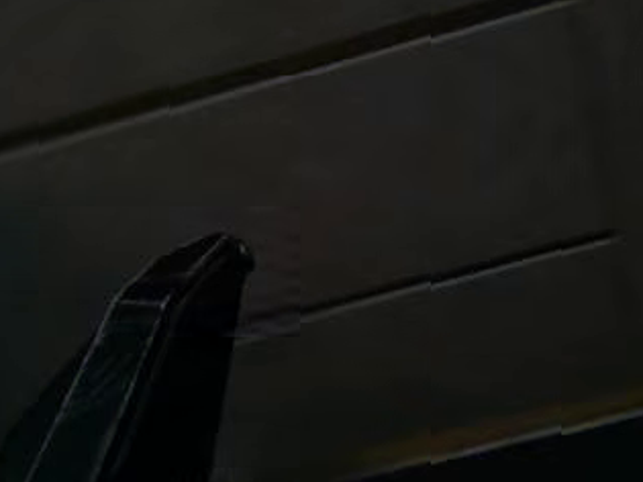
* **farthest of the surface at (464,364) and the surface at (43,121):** the surface at (464,364)
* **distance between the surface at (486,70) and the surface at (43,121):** 13 inches
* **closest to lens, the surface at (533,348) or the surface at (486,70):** the surface at (486,70)
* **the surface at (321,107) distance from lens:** 25 inches
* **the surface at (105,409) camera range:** 3 inches
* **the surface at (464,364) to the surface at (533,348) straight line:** 3 inches
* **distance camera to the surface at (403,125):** 25 inches
